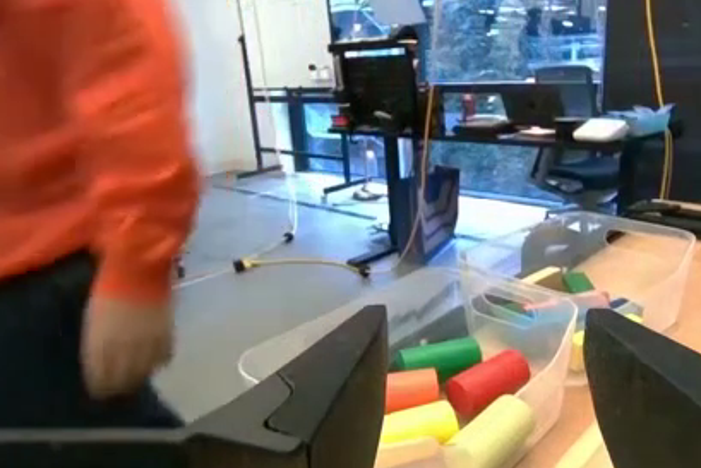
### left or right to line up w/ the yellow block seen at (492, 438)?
Right.

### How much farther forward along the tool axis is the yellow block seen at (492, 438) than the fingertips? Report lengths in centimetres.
17.3 cm.

